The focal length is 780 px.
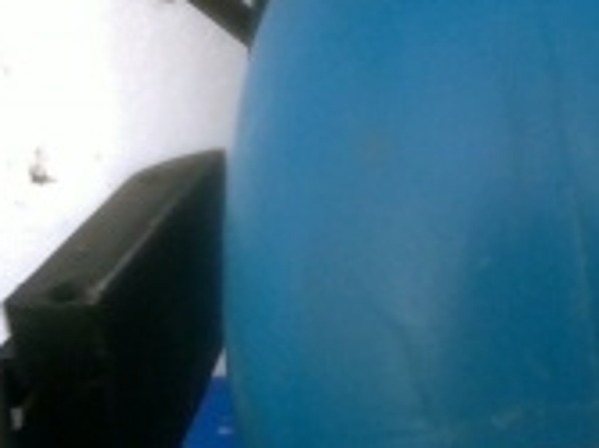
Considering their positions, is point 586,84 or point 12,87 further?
point 12,87

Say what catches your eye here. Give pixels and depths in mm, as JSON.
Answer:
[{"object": "blue bulb", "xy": [557, 231], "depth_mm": 59}]

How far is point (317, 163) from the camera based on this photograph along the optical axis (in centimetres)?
6.6

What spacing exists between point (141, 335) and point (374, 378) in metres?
0.032

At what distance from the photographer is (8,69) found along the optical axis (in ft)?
0.951

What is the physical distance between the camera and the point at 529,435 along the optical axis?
0.060 metres

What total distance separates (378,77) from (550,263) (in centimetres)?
2.1

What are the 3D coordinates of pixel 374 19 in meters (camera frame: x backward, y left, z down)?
(-0.067, -0.007, -0.018)

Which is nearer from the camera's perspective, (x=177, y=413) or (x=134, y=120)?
(x=177, y=413)

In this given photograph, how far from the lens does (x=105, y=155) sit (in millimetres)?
295

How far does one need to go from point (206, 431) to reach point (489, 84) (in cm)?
24.8

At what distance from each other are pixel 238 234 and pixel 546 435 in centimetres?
3.2

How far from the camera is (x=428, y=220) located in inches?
2.40

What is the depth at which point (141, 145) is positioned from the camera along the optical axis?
291 millimetres

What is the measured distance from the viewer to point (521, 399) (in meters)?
0.059

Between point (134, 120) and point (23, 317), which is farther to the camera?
point (134, 120)

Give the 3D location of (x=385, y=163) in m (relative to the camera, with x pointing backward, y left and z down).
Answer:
(-0.063, -0.007, -0.005)

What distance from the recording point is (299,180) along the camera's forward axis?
67mm
